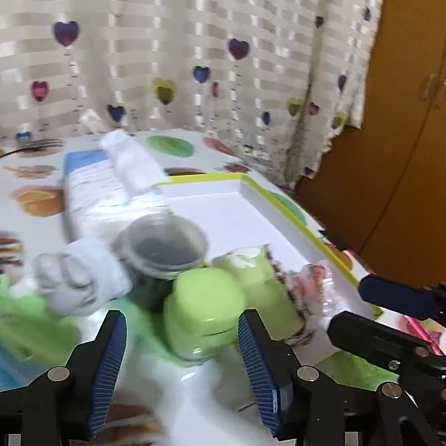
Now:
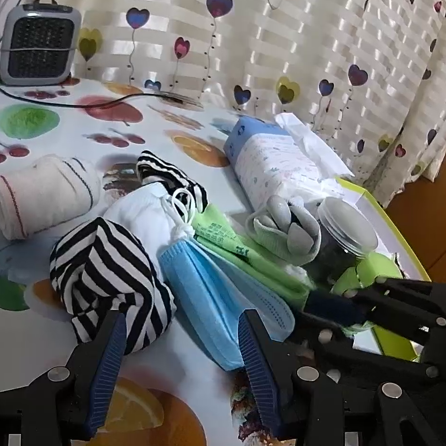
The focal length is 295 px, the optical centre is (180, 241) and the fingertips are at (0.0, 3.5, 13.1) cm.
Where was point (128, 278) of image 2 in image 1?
out of view
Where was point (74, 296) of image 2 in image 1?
out of view
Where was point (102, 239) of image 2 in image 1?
out of view
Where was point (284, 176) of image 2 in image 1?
[82, 215]
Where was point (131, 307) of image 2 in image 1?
out of view
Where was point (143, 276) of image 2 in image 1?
out of view
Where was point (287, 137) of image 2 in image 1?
[103, 162]
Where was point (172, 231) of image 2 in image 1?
out of view
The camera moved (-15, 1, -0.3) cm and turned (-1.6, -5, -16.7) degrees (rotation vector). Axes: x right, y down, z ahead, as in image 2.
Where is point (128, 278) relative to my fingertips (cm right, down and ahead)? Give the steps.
Same point in image 1: out of view, so can't triangulate
Depth ~ 14.7 cm
Right of the camera = (x - centre x) * depth / focal length = (128 - 180) * 14.7 / 295 = -2.6 cm
Down from the camera = (y - centre y) * depth / focal length = (278 - 241) * 14.7 / 295 = 1.8 cm
Offset = (right, down, depth) - fingertips = (-2.6, 1.8, 14.7) - (0.0, 3.5, 13.1) = (-2.6, -1.7, 1.6) cm
Between the fingers? no
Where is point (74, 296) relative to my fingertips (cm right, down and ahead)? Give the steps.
Same point in image 1: out of view, so can't triangulate
Depth ~ 15.1 cm
Right of the camera ~ -5.8 cm
Down from the camera ~ 3.0 cm
Offset = (right, down, depth) - fingertips = (-5.8, 3.0, 15.1) - (0.0, 3.5, 13.1) = (-5.8, -0.5, 2.0) cm
Between the fingers? no
